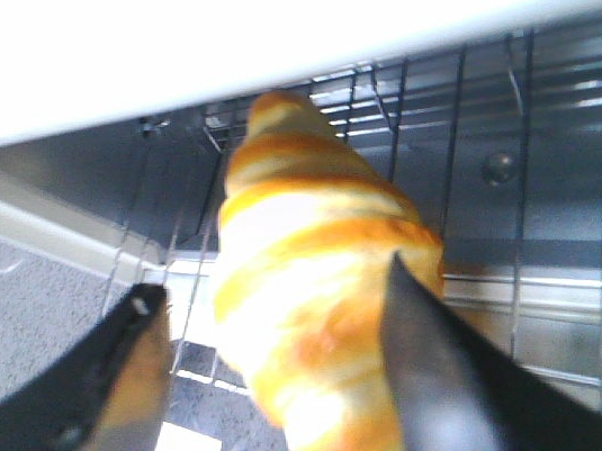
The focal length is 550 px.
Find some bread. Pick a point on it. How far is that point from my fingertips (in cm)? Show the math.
Where the fingertips would meet: at (275, 320), depth ≈ 11.7 cm
Bread: at (313, 225), depth ≈ 15.6 cm
Forward = object depth - fingertip depth = 15.6 - 11.7 = 3.9 cm
Right of the fingertips ≈ 1.2 cm
Down from the fingertips ≈ -1.6 cm
Total distance = √(forward² + right² + down²) = √(3.9² + 1.2² + (-1.6)²) = 4.4 cm
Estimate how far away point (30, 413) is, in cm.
6.9
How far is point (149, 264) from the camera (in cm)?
31.5
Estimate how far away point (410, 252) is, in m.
0.152
